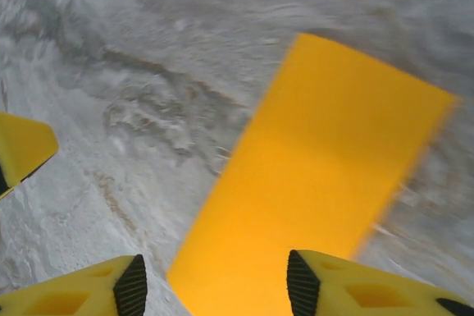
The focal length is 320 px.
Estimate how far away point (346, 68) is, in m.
0.197
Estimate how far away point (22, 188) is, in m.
0.355
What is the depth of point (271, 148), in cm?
21.6
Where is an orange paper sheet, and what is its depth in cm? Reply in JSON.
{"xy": [344, 123], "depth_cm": 19.4}
